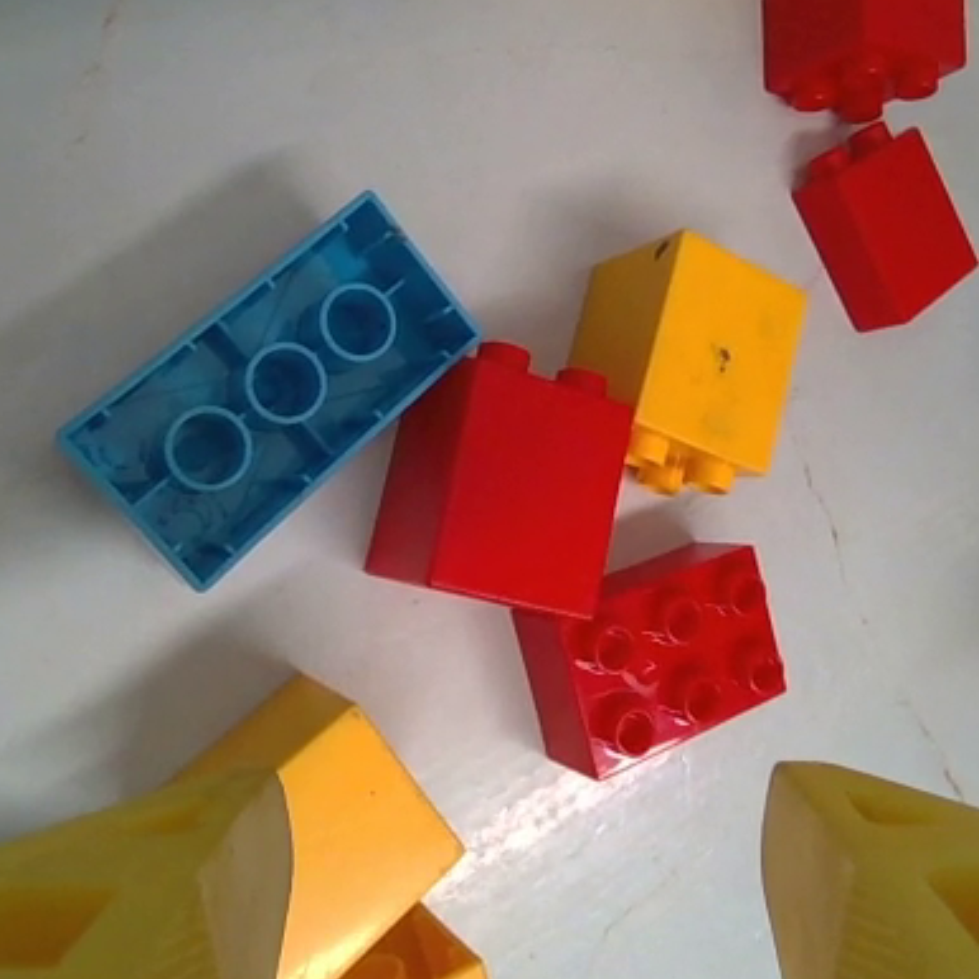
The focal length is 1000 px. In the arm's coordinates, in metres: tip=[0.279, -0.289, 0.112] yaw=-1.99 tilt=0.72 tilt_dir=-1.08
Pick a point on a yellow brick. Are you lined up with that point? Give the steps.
Yellow brick: at (343, 815)
Where the gripper would land if it went straight down: (319, 715)
Error right in the picture ~ 0.003 m
Error up in the picture ~ -0.015 m
Picture right, in the arm's axes = (cos(yaw), sin(yaw)) = (cos(-1.99), sin(-1.99)) = (-0.407, -0.913)
Picture up, in the arm's axes = (-sin(yaw), cos(yaw)) = (0.913, -0.407)
Move = error right * picture right + error up * picture up = 0.003 * (-0.407, -0.913) + (-0.015) * (0.913, -0.407) = (-0.015, 0.003) m
New position = tip + move = (0.279, -0.289) + (-0.015, 0.003) = (0.264, -0.286) m
Distance to move = sqrt((-0.015)**2 + 0.003**2) = 0.015 m
Lined up (within 0.02 m)? 0.015 < 0.02, so yes
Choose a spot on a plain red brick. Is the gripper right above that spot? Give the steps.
Plain red brick: at (495, 485)
Where the gripper would land if it went straight down: (319, 715)
Error right in the picture ~ 0.028 m
Error up in the picture ~ 0.035 m
Picture right, in the arm's axes = (cos(yaw), sin(yaw)) = (cos(-1.99), sin(-1.99)) = (-0.407, -0.913)
Picture up, in the arm's axes = (-sin(yaw), cos(yaw)) = (0.913, -0.407)
Move = error right * picture right + error up * picture up = 0.028 * (-0.407, -0.913) + 0.035 * (0.913, -0.407) = (0.021, -0.040) m
New position = tip + move = (0.279, -0.289) + (0.021, -0.040) = (0.300, -0.329) m
Distance to move = sqrt(0.021**2 + (-0.040)**2) = 0.045 m
Lined up (within 0.02 m)? 0.045 >= 0.02, so no
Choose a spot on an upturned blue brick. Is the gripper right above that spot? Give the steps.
Upturned blue brick: at (267, 384)
Where the gripper would land if it went straight down: (319, 715)
Error right in the picture ~ -0.007 m
Error up in the picture ~ 0.052 m
Picture right, in the arm's axes = (cos(yaw), sin(yaw)) = (cos(-1.99), sin(-1.99)) = (-0.407, -0.913)
Picture up, in the arm's axes = (-sin(yaw), cos(yaw)) = (0.913, -0.407)
Move = error right * picture right + error up * picture up = -0.007 * (-0.407, -0.913) + 0.052 * (0.913, -0.407) = (0.050, -0.015) m
New position = tip + move = (0.279, -0.289) + (0.050, -0.015) = (0.329, -0.304) m
Distance to move = sqrt(0.050**2 + (-0.015)**2) = 0.052 m
Lined up (within 0.02 m)? 0.052 >= 0.02, so no
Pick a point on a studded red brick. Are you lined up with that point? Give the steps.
Studded red brick: at (655, 655)
Where the gripper would land if it went straight down: (319, 715)
Error right in the picture ~ 0.068 m
Error up in the picture ~ 0.004 m
Picture right, in the arm's axes = (cos(yaw), sin(yaw)) = (cos(-1.99), sin(-1.99)) = (-0.407, -0.913)
Picture up, in the arm's axes = (-sin(yaw), cos(yaw)) = (0.913, -0.407)
Move = error right * picture right + error up * picture up = 0.068 * (-0.407, -0.913) + 0.004 * (0.913, -0.407) = (-0.024, -0.064) m
New position = tip + move = (0.279, -0.289) + (-0.024, -0.064) = (0.255, -0.353) m
Distance to move = sqrt((-0.024)**2 + (-0.064)**2) = 0.068 m
Lined up (within 0.02 m)? 0.068 >= 0.02, so no
